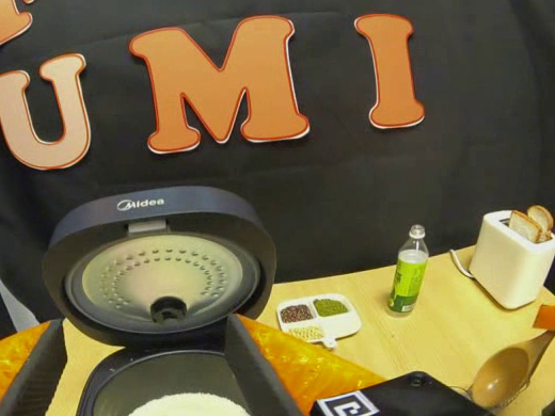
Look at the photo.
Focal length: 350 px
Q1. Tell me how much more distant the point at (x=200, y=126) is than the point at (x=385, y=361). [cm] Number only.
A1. 16.6

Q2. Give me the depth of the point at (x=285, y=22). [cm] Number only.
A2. 66.6

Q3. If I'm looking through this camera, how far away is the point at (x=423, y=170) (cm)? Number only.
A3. 81.7

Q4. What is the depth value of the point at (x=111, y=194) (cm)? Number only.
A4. 77.5

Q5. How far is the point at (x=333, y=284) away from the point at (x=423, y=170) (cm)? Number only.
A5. 38.7

